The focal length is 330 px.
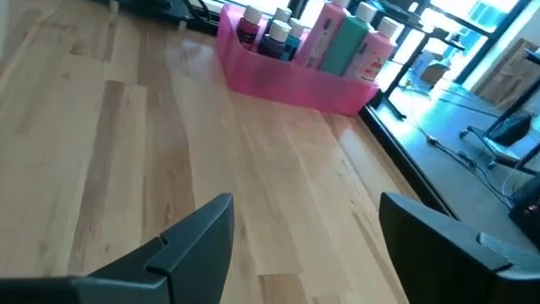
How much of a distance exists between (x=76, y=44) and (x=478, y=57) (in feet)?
15.319

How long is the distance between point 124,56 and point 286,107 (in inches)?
9.14

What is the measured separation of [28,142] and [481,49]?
476.2 centimetres

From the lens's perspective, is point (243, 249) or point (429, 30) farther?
point (429, 30)

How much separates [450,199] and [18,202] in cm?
242.1

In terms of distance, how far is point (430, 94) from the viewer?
387.5cm

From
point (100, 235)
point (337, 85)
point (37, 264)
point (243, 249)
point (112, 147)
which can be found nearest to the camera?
point (37, 264)

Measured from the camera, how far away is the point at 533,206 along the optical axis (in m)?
2.229

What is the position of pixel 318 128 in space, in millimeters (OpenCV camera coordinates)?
(73, -35, 485)

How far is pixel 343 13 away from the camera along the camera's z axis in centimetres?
52.0

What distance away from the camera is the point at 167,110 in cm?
37.8

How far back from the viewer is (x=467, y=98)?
419.7cm

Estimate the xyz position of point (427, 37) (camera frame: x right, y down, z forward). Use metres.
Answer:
(1.296, -0.943, 2.617)

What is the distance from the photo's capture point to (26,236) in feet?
0.723

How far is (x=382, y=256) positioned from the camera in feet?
1.095

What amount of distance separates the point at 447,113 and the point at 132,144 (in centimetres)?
392.4

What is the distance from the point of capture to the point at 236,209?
30.7cm

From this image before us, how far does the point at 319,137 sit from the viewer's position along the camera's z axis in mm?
467

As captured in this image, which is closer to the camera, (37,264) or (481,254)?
(481,254)

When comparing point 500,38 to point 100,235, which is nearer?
point 100,235

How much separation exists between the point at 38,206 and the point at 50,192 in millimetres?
15

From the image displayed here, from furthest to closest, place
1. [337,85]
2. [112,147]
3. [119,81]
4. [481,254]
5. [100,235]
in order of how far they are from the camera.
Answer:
1. [337,85]
2. [119,81]
3. [112,147]
4. [100,235]
5. [481,254]

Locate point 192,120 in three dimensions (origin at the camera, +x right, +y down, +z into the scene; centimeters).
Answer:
(-9.0, -3.6, 38.2)
